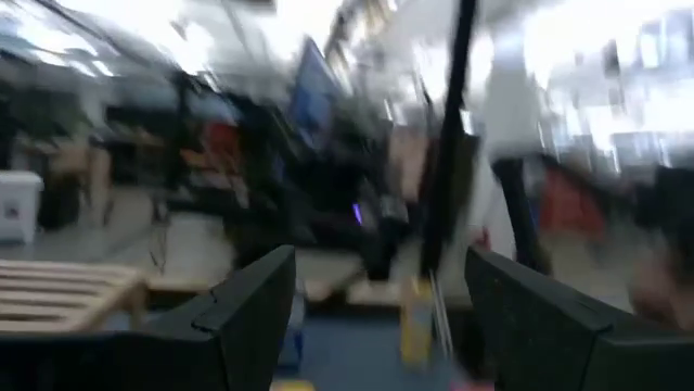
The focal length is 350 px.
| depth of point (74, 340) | 0.04 m |
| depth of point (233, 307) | 0.07 m |
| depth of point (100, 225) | 3.89 m |
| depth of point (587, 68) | 3.40 m |
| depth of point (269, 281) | 0.08 m |
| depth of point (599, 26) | 3.36 m |
